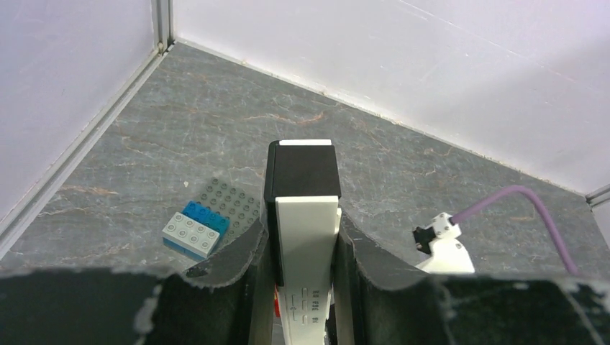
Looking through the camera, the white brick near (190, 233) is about 39.4 cm away.
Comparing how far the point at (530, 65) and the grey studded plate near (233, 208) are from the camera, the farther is the point at (530, 65).
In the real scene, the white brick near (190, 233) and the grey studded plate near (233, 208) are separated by 9.0 cm, point to point.
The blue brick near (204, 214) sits 43.3 cm from the camera.
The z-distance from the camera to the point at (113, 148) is 47.7 cm.
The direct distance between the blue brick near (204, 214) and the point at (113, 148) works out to 19.0 cm.
